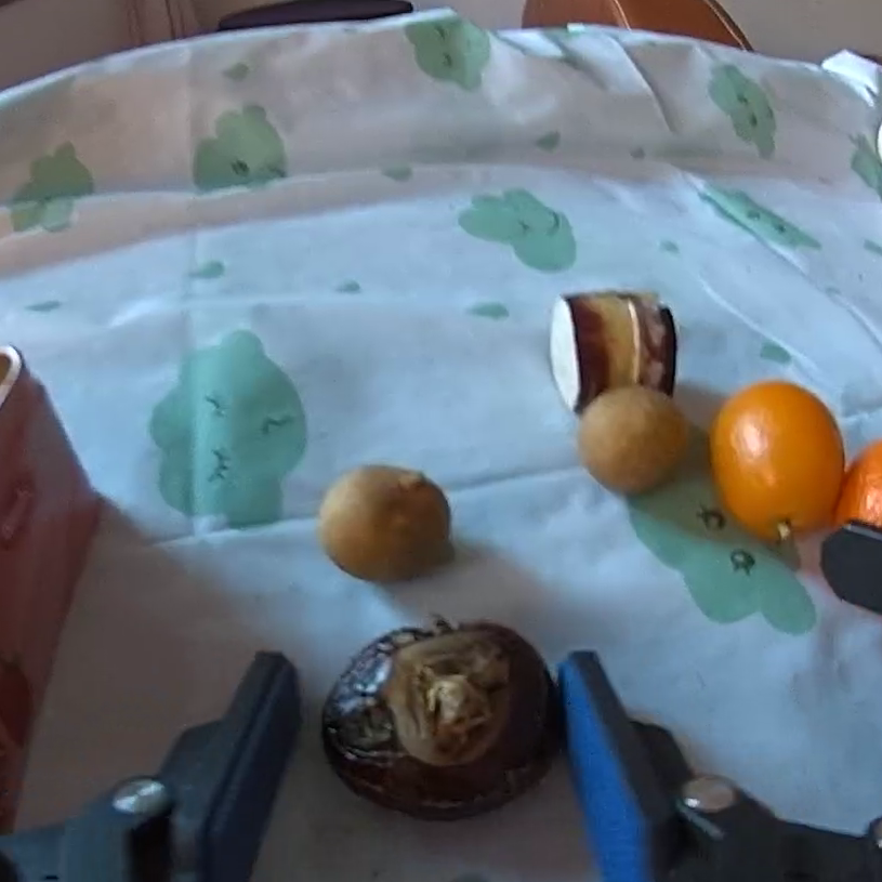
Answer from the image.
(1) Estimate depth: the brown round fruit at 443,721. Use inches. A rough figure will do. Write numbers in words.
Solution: four inches
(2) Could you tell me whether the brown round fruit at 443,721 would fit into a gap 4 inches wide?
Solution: yes
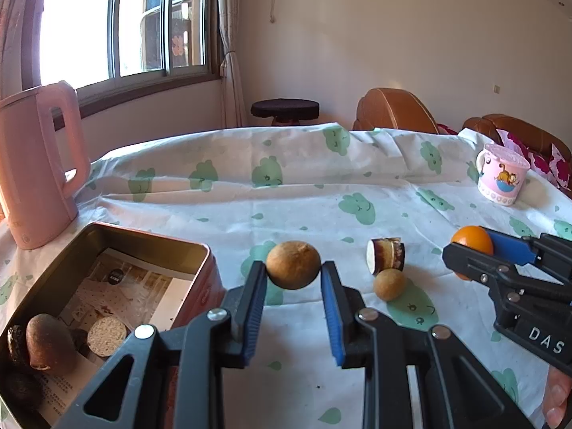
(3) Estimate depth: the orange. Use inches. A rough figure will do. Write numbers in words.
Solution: five inches
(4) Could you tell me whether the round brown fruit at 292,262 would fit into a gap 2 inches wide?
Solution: yes
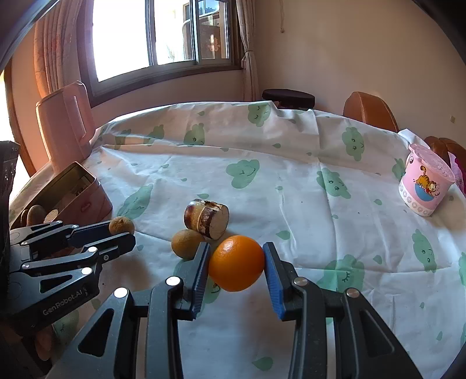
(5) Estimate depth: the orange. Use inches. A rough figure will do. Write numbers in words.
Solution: four inches
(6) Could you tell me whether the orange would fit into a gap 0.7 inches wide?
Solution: no
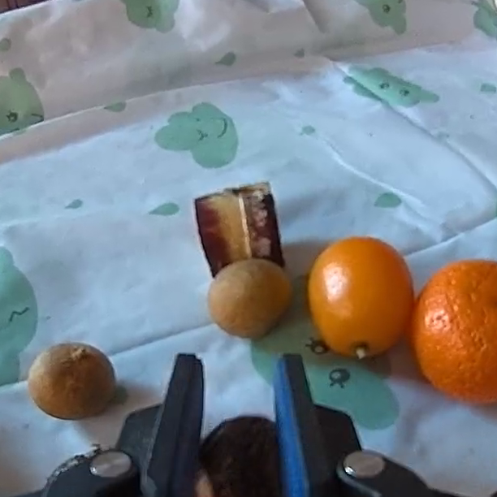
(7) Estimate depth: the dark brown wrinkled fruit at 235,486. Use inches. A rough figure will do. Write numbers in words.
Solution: four inches
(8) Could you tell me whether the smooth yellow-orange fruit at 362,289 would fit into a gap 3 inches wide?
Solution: yes
